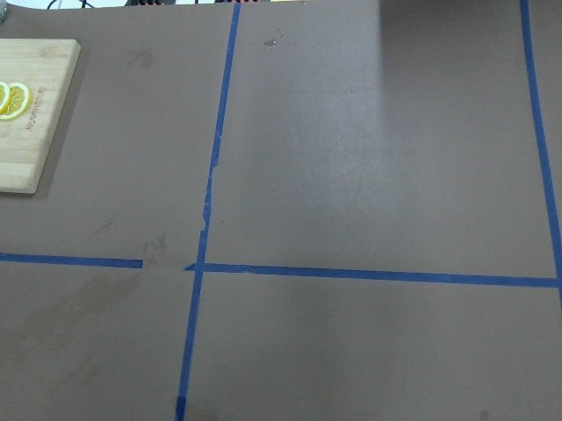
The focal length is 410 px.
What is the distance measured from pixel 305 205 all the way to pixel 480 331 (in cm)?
23.4

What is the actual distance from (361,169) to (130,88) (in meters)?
0.345

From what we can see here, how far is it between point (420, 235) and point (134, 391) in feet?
1.187

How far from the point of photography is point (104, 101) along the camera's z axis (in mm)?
573

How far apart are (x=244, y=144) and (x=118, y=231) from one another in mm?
193

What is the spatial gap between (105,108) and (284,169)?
10.72 inches

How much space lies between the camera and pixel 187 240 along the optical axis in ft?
1.618

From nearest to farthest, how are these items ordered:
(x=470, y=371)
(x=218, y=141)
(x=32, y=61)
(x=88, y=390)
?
(x=470, y=371), (x=88, y=390), (x=218, y=141), (x=32, y=61)

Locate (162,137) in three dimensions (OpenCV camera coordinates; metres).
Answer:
(-0.161, -0.096, 0.544)

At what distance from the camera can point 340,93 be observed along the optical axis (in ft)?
1.761

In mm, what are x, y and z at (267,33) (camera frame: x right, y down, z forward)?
(-21, -251, 581)

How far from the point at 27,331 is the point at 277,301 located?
298 mm

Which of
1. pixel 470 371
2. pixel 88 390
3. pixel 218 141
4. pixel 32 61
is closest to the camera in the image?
pixel 470 371

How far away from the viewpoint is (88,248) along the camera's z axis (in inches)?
19.81

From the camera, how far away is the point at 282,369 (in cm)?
43.4

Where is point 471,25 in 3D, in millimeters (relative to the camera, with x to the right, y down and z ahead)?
(257, -249, 549)

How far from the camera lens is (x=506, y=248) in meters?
0.450

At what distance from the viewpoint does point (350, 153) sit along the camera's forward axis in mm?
508

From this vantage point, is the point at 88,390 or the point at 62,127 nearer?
the point at 88,390

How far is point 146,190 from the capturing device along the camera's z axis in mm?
521

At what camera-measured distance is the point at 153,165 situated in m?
0.532

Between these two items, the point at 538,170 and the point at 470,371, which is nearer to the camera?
the point at 470,371

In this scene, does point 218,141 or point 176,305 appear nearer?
point 176,305
